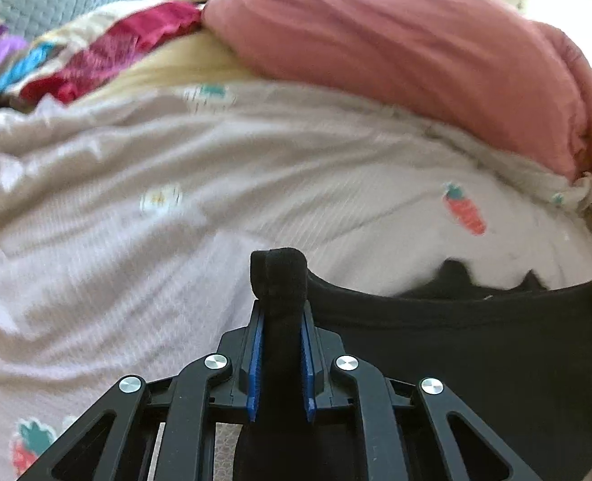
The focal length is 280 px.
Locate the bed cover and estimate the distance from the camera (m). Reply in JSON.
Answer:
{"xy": [100, 248], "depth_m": 0.154}

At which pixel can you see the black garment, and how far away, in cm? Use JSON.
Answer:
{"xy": [482, 352], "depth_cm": 16.0}

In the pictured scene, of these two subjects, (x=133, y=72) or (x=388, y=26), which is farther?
(x=133, y=72)

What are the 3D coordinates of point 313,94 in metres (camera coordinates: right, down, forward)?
(0.025, -0.187, 0.320)

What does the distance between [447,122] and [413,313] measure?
12.10 inches

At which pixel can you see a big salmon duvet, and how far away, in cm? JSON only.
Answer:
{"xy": [392, 46], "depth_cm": 26.9}

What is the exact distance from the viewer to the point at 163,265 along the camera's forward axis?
0.167 meters

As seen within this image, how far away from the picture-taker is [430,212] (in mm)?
252

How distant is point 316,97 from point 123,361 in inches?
13.53

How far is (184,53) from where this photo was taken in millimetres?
418

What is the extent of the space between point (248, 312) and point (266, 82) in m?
0.291

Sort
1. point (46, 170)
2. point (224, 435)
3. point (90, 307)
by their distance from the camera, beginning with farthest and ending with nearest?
point (46, 170), point (90, 307), point (224, 435)

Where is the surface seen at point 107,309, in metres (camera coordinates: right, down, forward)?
(-0.117, 0.043, 0.141)

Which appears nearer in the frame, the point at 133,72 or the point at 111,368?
the point at 111,368

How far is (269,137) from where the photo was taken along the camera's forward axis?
228 millimetres

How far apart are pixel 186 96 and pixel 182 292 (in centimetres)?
22.3

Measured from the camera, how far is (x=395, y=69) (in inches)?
11.51

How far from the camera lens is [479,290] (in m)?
0.194

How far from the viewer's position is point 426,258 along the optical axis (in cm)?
21.3

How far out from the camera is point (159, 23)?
17.54 inches
